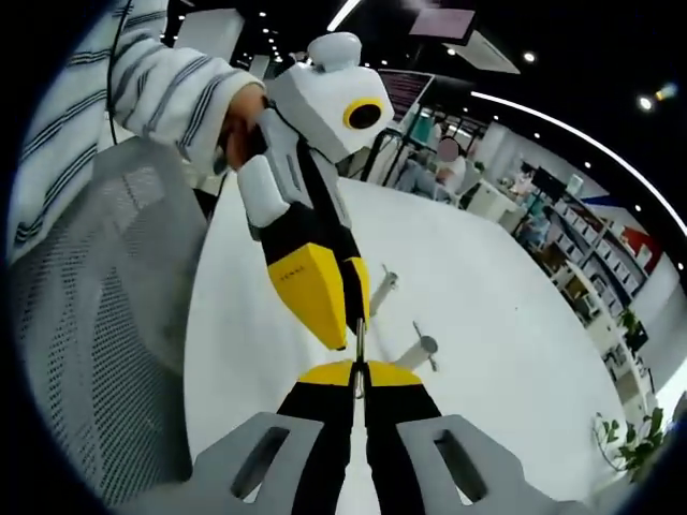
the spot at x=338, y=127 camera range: 0.127 m.
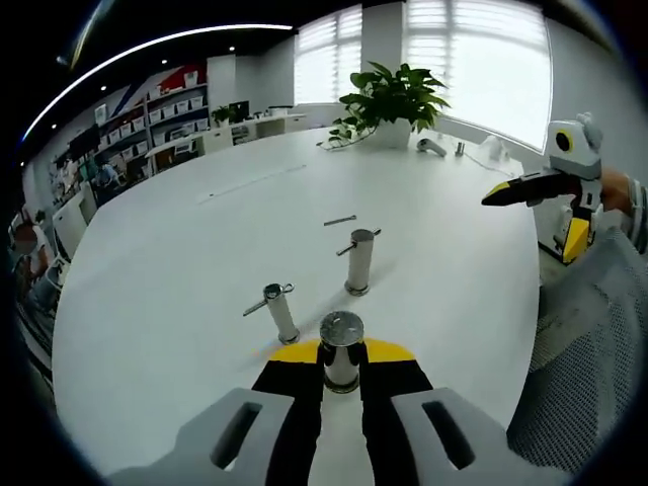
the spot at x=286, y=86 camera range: 3.319 m.
